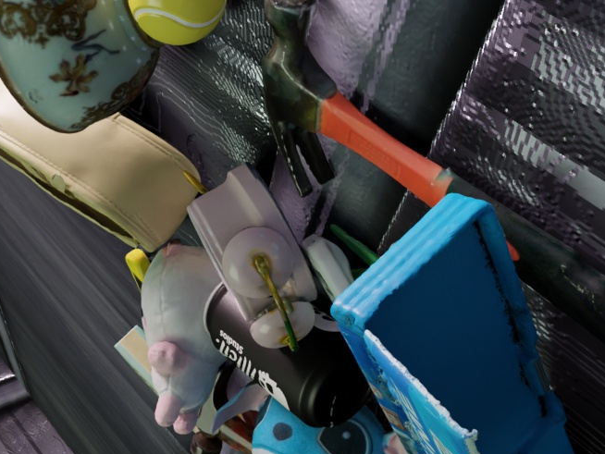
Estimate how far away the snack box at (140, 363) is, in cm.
105.9
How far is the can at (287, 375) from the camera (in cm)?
70.5
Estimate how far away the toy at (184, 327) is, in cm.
80.4
